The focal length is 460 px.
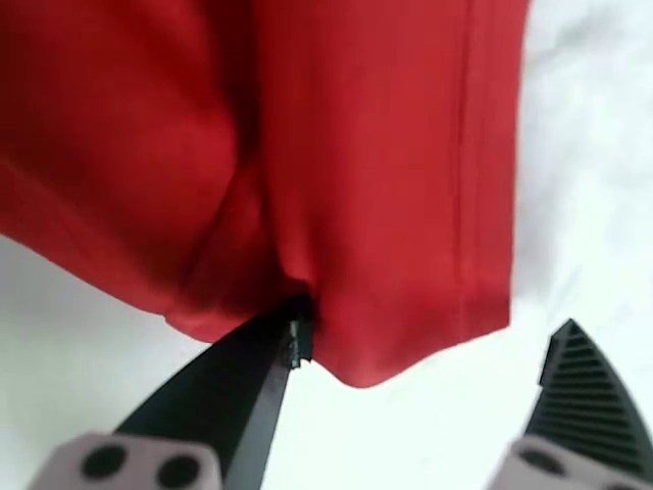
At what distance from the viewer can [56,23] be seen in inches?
3.71

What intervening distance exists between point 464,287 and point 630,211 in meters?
0.044

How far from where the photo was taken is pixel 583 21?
95 mm

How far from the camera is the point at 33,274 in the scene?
0.416 ft

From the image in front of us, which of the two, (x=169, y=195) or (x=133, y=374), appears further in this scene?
(x=133, y=374)

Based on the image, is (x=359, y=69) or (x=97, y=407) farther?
(x=97, y=407)

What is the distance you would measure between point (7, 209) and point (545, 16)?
128 millimetres

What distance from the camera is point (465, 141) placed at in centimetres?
10.4

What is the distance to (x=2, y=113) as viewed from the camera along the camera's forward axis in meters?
0.100

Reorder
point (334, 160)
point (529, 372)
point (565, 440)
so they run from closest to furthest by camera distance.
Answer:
1. point (565, 440)
2. point (334, 160)
3. point (529, 372)

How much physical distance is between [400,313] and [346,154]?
45 mm

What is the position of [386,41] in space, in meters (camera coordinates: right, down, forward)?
(0.010, -0.040, 0.091)

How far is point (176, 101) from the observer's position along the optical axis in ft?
0.340

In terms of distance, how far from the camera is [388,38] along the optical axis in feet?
0.298

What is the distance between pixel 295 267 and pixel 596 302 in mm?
82

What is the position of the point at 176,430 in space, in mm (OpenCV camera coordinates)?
(-28, 32, 81)

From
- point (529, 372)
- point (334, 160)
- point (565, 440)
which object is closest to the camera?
point (565, 440)

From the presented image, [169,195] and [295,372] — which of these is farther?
[295,372]

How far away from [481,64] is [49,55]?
0.091 meters

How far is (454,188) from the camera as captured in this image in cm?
11.0

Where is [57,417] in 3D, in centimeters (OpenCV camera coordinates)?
(-9.1, 5.5, 14.9)

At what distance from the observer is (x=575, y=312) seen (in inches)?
4.99
